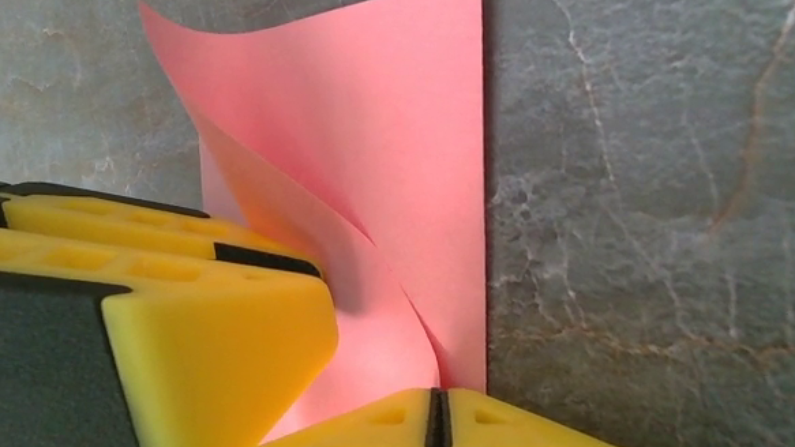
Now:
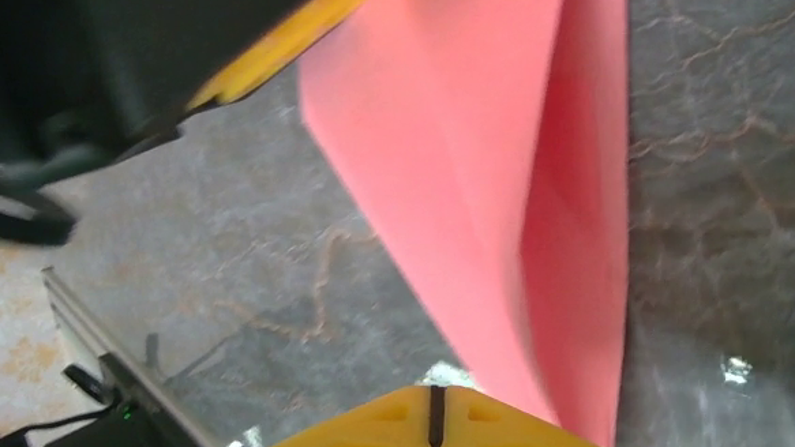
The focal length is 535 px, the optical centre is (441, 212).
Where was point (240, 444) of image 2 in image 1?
out of view
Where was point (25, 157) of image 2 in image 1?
moved
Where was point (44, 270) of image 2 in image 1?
out of view
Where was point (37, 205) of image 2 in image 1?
out of view
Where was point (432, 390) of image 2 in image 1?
on the gripper
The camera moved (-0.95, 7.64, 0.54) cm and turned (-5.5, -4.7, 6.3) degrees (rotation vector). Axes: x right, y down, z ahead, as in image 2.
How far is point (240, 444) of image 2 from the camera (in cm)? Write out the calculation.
In image 1: out of view, so can't triangulate
Depth by eye ≈ 28.9 cm
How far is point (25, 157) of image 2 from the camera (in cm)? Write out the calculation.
In image 1: it moved, so can't triangulate
Depth by eye ≈ 7.8 cm
